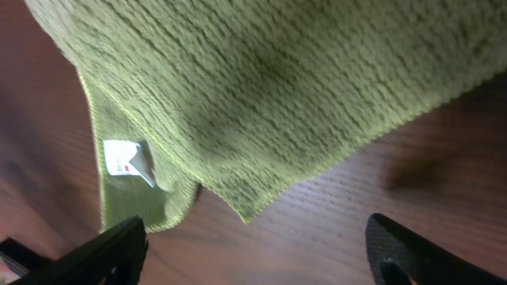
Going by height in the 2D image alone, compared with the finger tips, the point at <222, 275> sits lower.
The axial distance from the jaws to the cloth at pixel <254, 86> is 2.6 cm.
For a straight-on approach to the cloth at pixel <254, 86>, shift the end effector 0.1 cm right and 4.9 cm up.
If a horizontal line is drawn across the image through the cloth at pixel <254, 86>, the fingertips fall below it.
